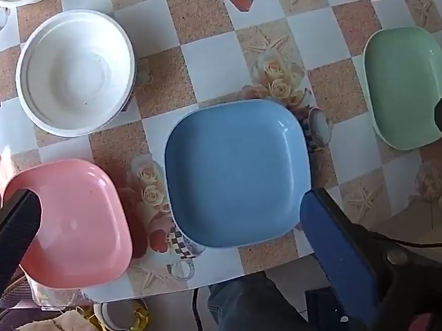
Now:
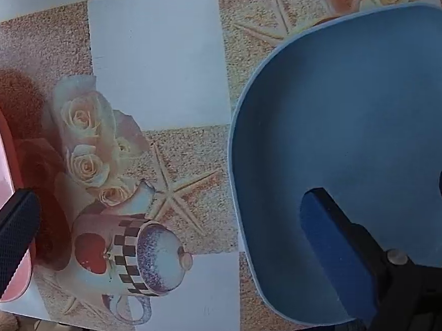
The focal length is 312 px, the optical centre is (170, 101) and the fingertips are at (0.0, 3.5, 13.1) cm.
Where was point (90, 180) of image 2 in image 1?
[155, 202]
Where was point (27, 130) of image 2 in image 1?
[118, 185]
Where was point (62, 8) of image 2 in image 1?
[129, 124]
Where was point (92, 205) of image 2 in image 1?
[157, 214]
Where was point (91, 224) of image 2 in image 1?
[157, 225]
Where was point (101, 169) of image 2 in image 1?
[159, 195]
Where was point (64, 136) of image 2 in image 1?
[139, 184]
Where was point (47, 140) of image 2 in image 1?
[130, 187]
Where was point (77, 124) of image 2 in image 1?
[145, 177]
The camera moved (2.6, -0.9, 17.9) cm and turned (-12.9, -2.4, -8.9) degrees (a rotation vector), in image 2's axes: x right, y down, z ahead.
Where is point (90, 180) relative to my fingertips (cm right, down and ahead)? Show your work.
Same point in image 1: (155, 202)
Lens distortion: small
Without the rotation = (155, 202) rotated by (12.9, 2.4, 8.9) degrees = (159, 126)
Disparity in x = 159 - 90 = 69 px
Pixels from centre = 159 - 170 = -11 px
Depth = (focal length · move right - pixels from centre · move ahead) / disparity = (312 · 2.6 - (-11) · 17.9) / 69 = (811.2 - (-196.9)) / 69 = 1008.1 / 69 = 14.6 cm
Right of the camera ≈ -4.0 cm
Down from the camera ≈ 3.9 cm
From the fingertips = (right, down, depth) - fingertips = (-4.0, 3.9, 14.6) - (0.0, 3.5, 13.1) = (-4.0, 0.4, 1.5) cm
Between the fingers? maybe
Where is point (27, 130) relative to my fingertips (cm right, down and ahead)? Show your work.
Same point in image 1: (118, 185)
Lens distortion: too large to triangulate
Depth by eye ≈ 14.9 cm
Right of the camera ≈ -7.4 cm
Down from the camera ≈ 1.5 cm
From the fingertips = (right, down, depth) - fingertips = (-7.4, 1.5, 14.9) - (0.0, 3.5, 13.1) = (-7.4, -2.0, 1.8) cm
Between the fingers? no
